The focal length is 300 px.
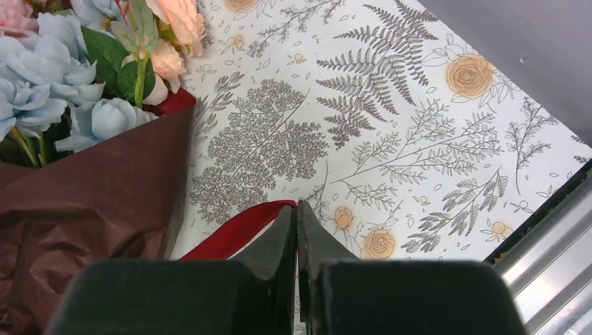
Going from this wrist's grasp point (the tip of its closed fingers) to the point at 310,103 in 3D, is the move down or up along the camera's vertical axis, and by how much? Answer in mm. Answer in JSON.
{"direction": "up", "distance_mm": 83}

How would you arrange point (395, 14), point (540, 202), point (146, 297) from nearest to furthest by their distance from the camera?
point (146, 297) → point (540, 202) → point (395, 14)

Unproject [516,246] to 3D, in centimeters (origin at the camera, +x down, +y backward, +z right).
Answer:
(6.5, -25.8, 18.8)

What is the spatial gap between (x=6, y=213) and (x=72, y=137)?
0.221 ft

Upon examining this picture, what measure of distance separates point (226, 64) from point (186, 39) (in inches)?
1.98

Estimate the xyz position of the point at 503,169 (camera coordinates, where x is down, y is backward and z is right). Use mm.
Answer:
(-1, -264, 181)

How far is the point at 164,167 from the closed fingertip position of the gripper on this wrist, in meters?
0.151

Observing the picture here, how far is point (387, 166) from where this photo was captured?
0.277 metres

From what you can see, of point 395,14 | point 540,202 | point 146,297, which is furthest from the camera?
point 395,14

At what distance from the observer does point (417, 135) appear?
0.905 feet

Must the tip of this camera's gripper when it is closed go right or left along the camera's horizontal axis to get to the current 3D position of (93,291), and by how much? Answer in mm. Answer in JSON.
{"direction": "left", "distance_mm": 21}

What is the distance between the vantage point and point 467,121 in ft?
0.891

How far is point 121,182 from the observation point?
0.754 ft

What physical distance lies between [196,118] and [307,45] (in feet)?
0.432

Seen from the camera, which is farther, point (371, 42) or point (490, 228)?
point (371, 42)

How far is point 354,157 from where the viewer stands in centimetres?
28.1

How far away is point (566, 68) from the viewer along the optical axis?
252 millimetres

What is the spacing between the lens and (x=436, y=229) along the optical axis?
267 millimetres

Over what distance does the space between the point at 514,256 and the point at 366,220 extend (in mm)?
129

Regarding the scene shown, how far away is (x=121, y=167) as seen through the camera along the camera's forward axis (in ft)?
0.759

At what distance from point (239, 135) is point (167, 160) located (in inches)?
2.88

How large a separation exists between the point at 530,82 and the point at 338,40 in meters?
0.179

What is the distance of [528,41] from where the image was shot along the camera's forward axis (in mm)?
259

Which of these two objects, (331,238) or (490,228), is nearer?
(331,238)

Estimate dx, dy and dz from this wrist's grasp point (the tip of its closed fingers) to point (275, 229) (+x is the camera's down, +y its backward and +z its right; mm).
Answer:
(1, 47, -7)

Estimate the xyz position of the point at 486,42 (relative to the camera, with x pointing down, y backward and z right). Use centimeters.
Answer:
(-11.9, -27.7, 17.4)

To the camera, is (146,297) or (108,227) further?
(108,227)
